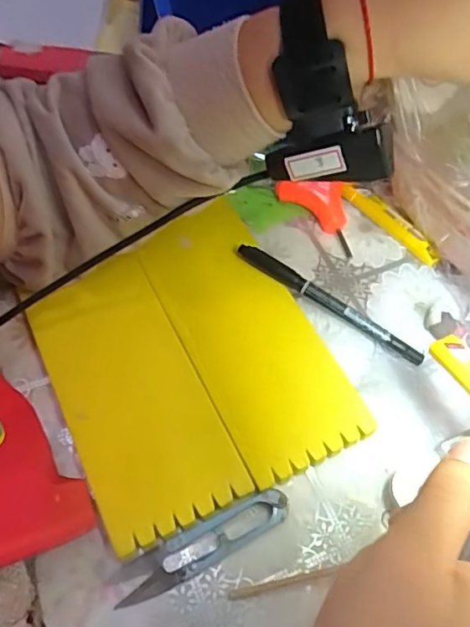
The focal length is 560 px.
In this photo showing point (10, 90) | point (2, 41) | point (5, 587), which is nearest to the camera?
point (5, 587)

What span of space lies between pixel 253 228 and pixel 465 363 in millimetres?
208

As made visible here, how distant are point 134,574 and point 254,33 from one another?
0.286 metres

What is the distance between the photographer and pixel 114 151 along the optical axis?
1.048 ft

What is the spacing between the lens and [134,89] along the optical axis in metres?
0.302

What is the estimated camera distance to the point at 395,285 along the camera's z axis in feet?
1.323

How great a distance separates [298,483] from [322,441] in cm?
2.8

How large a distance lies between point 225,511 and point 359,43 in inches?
9.74

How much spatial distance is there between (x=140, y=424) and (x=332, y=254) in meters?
0.194

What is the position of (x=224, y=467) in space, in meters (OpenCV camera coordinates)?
(-0.006, 0.086, 0.312)

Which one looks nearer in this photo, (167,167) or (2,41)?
(167,167)

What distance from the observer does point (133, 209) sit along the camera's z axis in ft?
1.139

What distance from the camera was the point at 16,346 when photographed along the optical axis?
368mm

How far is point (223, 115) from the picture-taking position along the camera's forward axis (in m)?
0.303

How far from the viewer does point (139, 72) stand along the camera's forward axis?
0.982 ft

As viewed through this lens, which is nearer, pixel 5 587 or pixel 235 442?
pixel 5 587

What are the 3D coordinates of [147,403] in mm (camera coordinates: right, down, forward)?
(-51, 53, 332)

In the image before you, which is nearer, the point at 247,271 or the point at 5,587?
the point at 5,587

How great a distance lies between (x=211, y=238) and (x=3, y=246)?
0.449 ft

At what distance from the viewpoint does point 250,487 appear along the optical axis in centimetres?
30.9

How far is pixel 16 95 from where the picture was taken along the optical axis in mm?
336

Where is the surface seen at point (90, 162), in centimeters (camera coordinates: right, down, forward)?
(-8.3, -8.7, 33.1)

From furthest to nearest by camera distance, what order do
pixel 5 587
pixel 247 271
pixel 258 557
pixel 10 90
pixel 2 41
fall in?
pixel 2 41
pixel 247 271
pixel 10 90
pixel 258 557
pixel 5 587
